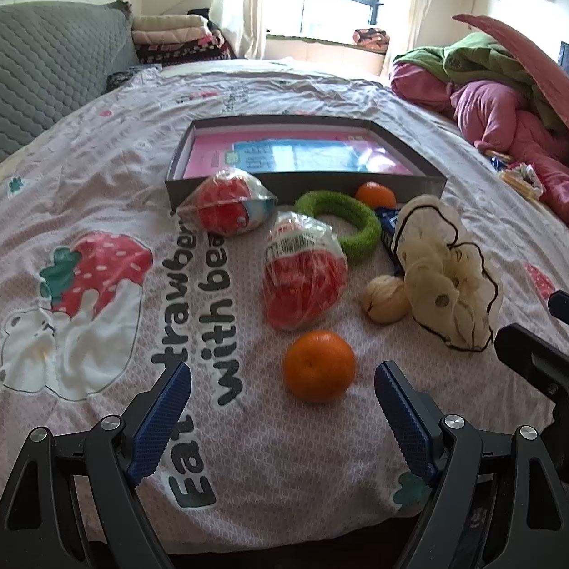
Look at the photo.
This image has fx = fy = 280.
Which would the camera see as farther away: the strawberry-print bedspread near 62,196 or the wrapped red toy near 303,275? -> the strawberry-print bedspread
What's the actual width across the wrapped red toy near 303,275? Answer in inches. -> 2.0 inches
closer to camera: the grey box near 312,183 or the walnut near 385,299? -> the walnut
